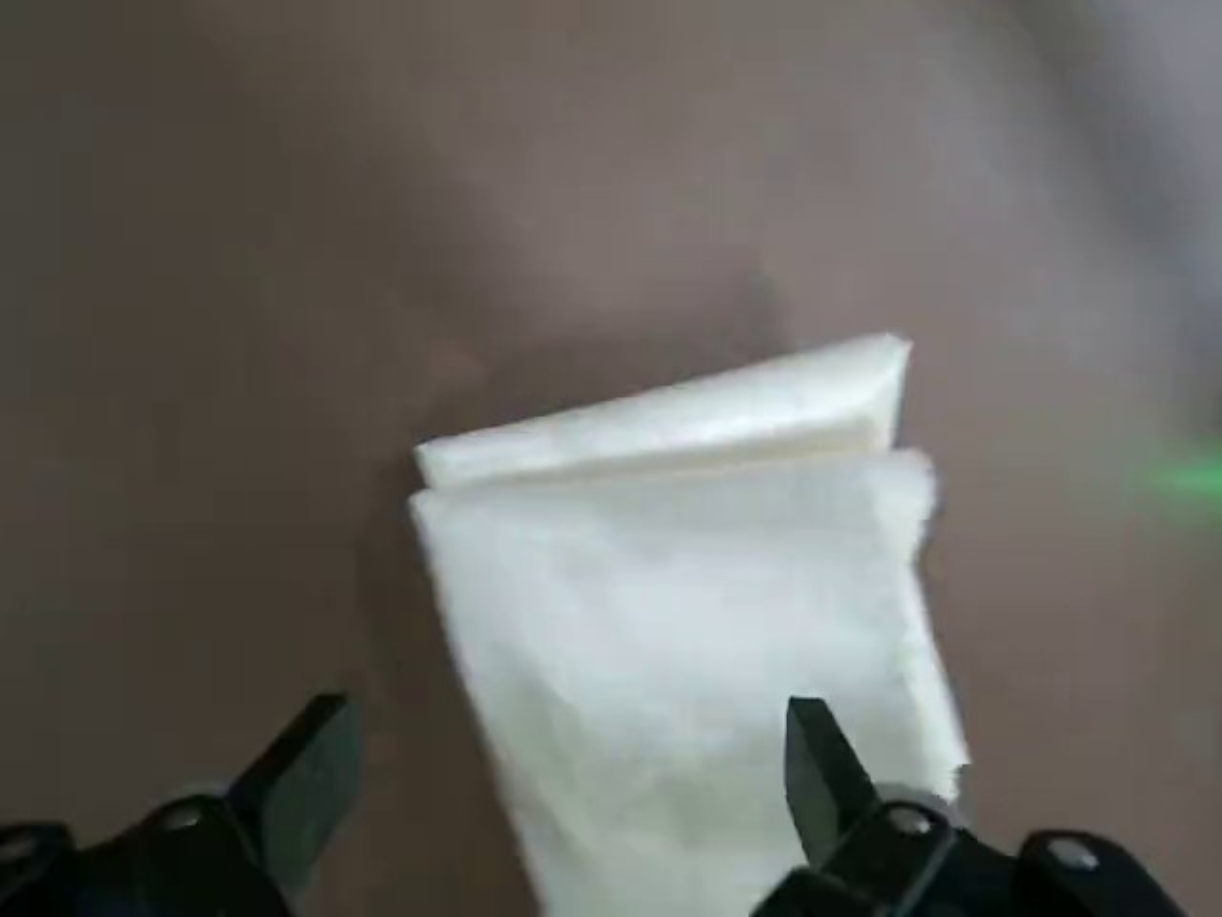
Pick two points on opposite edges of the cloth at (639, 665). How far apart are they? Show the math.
Physical span ≈ 14.8 cm
Opposite edges: (476, 705), (921, 598)
Apparent span = √((921 − 476)² + (705 − 598)²) = 458 px
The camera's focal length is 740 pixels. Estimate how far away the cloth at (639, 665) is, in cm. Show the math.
Distance from the camera = focal length × physical span / apparent span = 740 × 14.8 / 458 = 23.9 cm
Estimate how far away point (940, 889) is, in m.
0.086
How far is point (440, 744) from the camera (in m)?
0.250
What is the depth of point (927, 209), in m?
0.390
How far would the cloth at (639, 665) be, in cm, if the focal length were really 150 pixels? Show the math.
Distance from the camera = focal length × physical span / apparent span = 150 × 14.8 / 458 = 4.8 cm
